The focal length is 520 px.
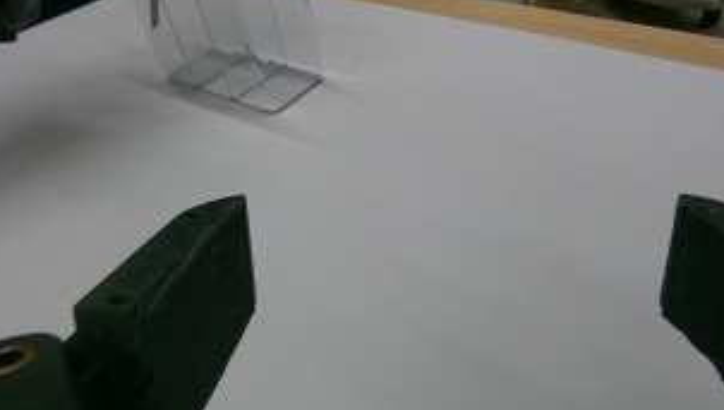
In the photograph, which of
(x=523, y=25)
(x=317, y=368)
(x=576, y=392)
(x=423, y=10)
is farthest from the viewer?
(x=423, y=10)

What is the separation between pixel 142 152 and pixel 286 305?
0.179m

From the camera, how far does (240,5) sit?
319 millimetres

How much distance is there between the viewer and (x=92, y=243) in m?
0.300

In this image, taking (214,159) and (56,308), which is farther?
(214,159)

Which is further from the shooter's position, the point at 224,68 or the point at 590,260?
the point at 224,68

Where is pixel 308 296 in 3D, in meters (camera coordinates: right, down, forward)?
(-0.025, 0.043, 0.251)

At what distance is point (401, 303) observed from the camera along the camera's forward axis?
0.784 feet

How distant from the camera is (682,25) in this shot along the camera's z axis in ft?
5.143

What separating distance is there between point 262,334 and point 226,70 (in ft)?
0.686

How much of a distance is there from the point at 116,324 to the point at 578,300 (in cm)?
20.4

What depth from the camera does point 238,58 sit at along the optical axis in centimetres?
35.3

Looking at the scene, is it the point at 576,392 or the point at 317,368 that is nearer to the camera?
the point at 576,392

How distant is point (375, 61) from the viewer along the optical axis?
0.412 meters

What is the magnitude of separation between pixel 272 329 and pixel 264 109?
184 millimetres

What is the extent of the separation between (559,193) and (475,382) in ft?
0.399

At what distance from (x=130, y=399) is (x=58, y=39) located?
563 millimetres

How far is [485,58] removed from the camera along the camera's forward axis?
0.394m

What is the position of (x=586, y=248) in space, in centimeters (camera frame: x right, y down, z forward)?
(10.9, 2.1, 24.5)

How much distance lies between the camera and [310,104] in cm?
37.8

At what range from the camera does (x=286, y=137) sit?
0.350 m

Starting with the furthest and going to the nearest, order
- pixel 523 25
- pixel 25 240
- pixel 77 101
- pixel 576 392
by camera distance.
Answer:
pixel 523 25 → pixel 77 101 → pixel 25 240 → pixel 576 392

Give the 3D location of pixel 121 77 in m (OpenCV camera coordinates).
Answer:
(-0.199, -0.106, 0.450)
